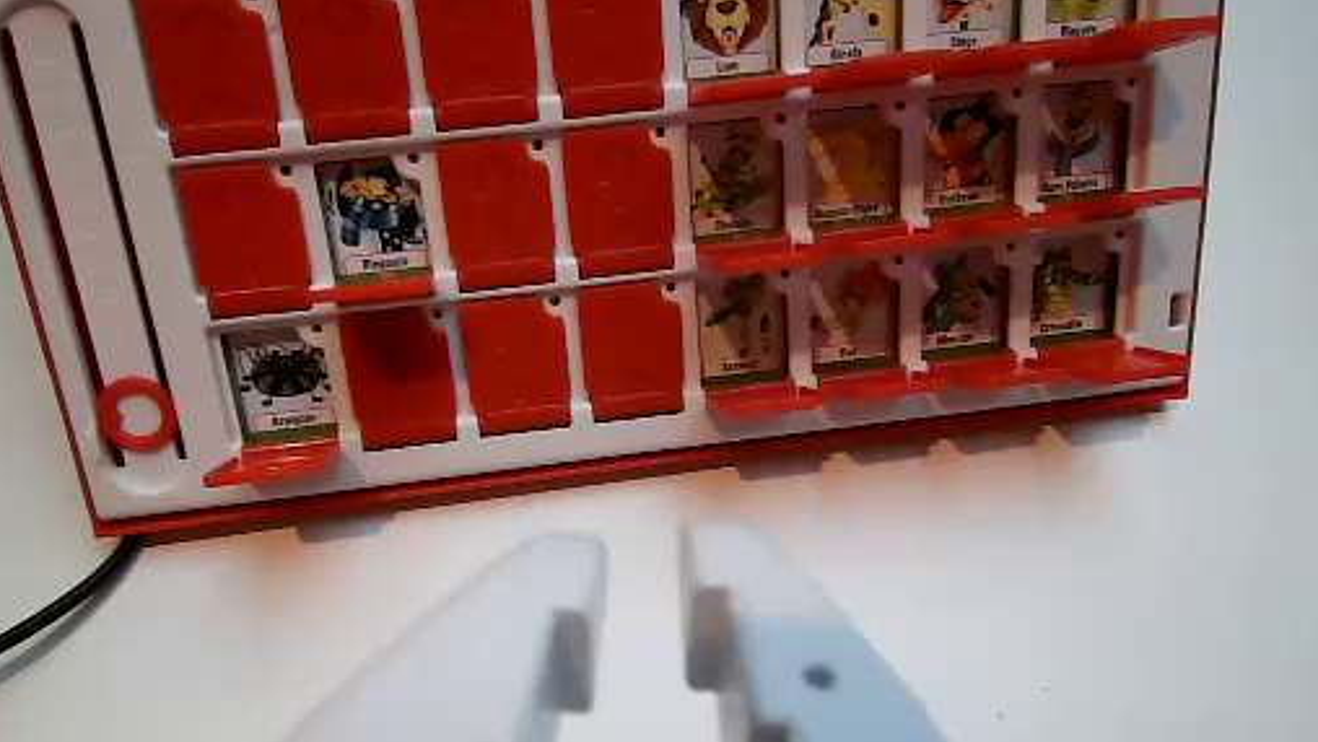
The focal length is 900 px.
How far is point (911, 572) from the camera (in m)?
0.24
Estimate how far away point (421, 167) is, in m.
0.22
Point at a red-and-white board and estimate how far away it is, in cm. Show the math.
Location: (55, 260)
Opposite edges: (3, 203), (1205, 203)
Apparent size = 1205 - 3 = 1202 px
True size ≈ 30.8 cm
Depth = focal length · true size / apparent size = 900 · 30.8 / 1202 = 23.1 cm
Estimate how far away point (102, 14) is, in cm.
20.7
